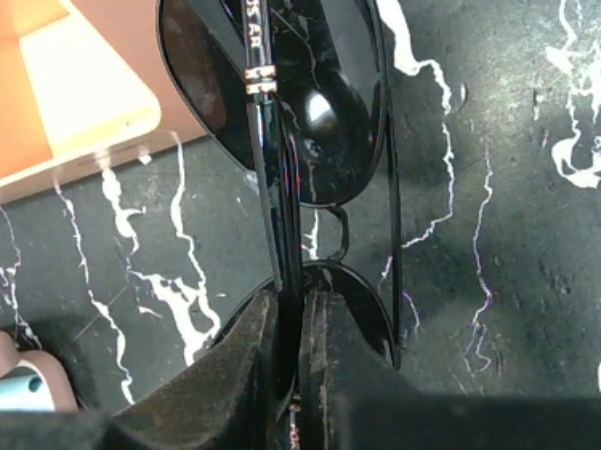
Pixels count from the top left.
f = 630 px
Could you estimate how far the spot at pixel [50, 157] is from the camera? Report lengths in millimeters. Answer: 258
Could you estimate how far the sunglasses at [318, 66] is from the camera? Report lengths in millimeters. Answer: 135
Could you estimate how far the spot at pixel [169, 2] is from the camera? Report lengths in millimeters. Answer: 141
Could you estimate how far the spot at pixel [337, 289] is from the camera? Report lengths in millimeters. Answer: 157
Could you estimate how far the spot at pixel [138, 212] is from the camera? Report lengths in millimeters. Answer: 251
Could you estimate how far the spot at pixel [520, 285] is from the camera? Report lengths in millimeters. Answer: 199
